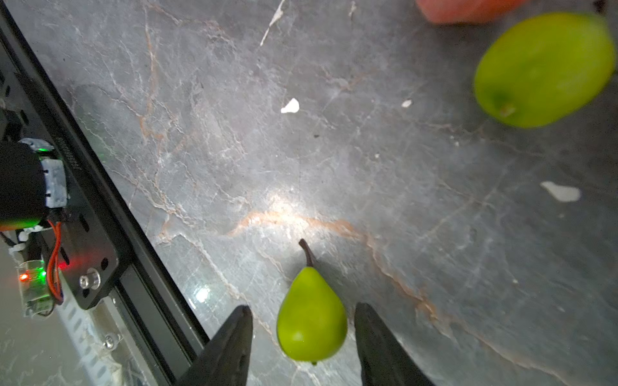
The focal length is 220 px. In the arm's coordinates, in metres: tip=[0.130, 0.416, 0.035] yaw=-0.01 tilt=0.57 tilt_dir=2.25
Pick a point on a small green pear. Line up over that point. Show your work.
Small green pear: at (312, 320)
Spot straight below the gripper: (299, 315)
Error right in the picture ≈ 0.007 m
Error up in the picture ≈ 0.000 m
Picture right, in the arm's axes = (cos(yaw), sin(yaw)) = (cos(-0.01), sin(-0.01)) = (1.000, -0.010)
Picture up, in the arm's axes = (-sin(yaw), cos(yaw)) = (0.010, 1.000)
Move = error right × picture right + error up × picture up = 0.007 × (1.000, -0.010) + 0.000 × (0.010, 1.000) = (0.007, 0.000) m
Goal = tip + move = (0.130, 0.416) + (0.007, 0.000) = (0.137, 0.416) m
Length of the move = √(0.007² + 0.000²) = 0.007 m
Lined up before the move (within 0.02 m)? 0.007 < 0.02, so yes
